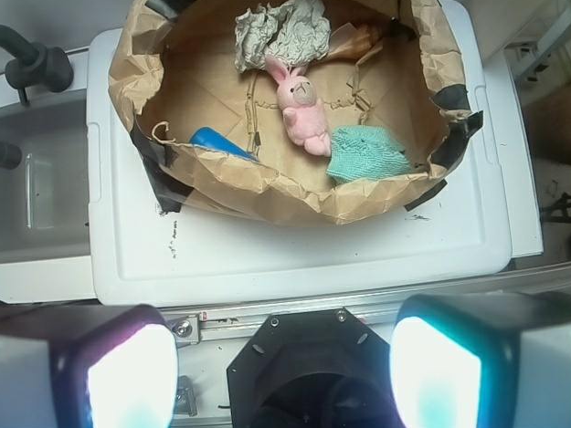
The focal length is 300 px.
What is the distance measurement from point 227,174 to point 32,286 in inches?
11.28

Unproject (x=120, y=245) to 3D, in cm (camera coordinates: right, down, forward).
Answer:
(-16.6, 3.1, 29.2)

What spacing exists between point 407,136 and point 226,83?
0.19m

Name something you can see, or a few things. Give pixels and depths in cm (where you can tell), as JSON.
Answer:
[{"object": "basket", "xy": [297, 196]}, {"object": "blue cloth", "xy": [364, 153], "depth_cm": 26.7}]

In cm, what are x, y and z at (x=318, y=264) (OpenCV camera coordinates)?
(3.2, 4.9, 29.7)

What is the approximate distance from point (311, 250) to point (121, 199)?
0.650ft

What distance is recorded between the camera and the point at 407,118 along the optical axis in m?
0.30

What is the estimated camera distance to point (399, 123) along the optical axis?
0.30 metres

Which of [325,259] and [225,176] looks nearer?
[225,176]

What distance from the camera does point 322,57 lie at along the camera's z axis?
0.29 metres

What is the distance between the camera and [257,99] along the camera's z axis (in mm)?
301

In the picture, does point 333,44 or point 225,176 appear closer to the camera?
point 225,176

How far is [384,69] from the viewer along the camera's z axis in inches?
11.95

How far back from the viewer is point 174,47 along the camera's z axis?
294 mm

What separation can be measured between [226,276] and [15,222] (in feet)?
0.83

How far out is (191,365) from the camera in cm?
28.4

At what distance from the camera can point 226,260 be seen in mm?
294
